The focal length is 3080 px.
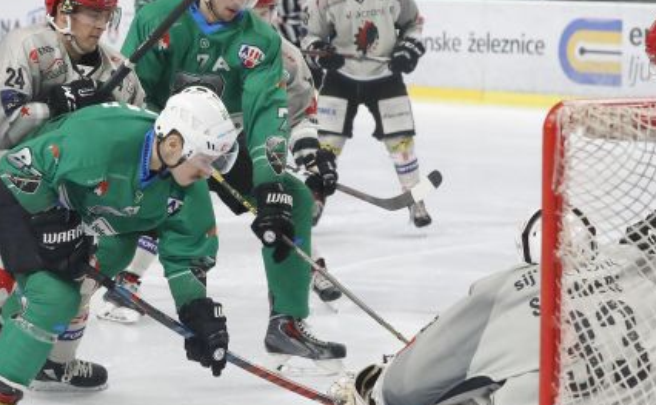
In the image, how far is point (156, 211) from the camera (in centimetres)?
652

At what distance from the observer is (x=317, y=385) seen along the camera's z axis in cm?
783

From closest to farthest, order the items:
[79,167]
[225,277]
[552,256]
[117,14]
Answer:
1. [552,256]
2. [79,167]
3. [117,14]
4. [225,277]

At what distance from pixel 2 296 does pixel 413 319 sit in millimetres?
2457

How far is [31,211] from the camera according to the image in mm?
6428

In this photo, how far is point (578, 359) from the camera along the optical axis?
16.0 feet

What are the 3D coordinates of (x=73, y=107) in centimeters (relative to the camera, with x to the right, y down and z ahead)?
(-58, -22, 703)

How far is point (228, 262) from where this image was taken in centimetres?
1080

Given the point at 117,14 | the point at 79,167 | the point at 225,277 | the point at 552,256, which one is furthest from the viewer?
the point at 225,277

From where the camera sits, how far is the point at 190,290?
6.70 m

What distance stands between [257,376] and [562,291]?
8.85ft

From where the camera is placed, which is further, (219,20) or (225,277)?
(225,277)

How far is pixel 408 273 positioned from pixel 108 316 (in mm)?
1668

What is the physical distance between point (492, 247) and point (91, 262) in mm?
4670

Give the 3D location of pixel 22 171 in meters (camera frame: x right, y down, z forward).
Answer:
(-0.64, -0.06, 6.41)

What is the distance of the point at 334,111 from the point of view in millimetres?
12727

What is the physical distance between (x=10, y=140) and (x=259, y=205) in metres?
1.00

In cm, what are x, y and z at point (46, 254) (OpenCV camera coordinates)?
(-58, 11, 634)

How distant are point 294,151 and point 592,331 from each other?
4665mm

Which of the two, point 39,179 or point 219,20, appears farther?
point 219,20

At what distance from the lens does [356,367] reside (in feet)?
26.6

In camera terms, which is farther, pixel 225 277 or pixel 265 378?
pixel 225 277

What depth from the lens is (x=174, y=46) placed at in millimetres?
8500
